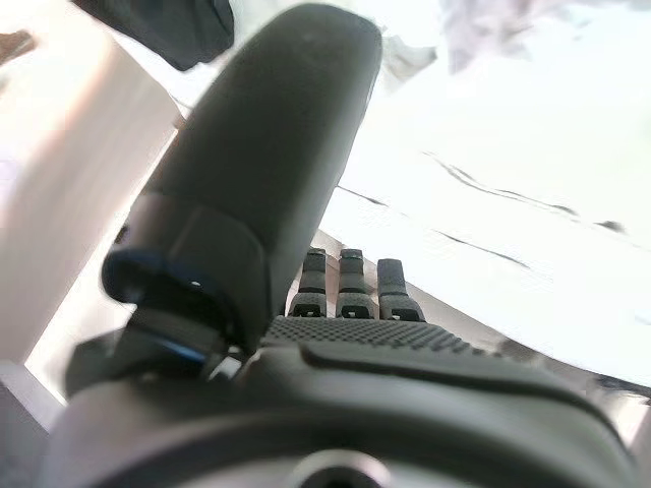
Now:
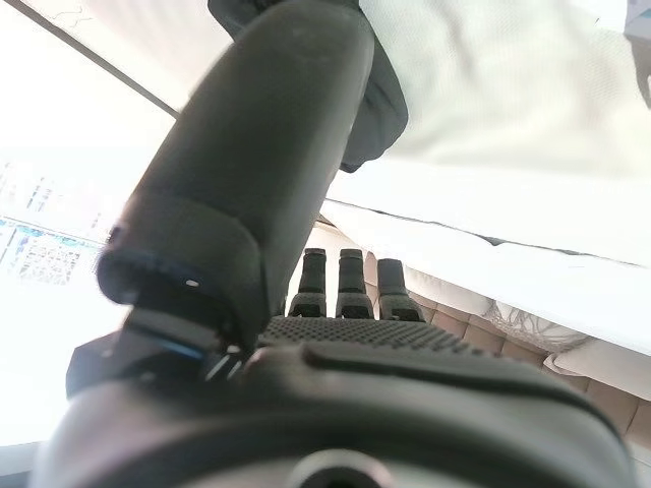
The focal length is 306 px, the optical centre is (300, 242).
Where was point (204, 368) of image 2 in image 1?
on the gripper
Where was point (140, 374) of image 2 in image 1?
on the gripper
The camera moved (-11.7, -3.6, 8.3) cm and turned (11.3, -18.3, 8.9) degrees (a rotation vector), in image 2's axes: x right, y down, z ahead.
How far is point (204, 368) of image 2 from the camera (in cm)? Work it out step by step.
In image 1: it moves with the camera, so can't triangulate
Depth ≈ 5.2 cm
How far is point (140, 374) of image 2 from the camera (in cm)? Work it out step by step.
In image 1: it moves with the camera, so can't triangulate
Depth ≈ 5.1 cm
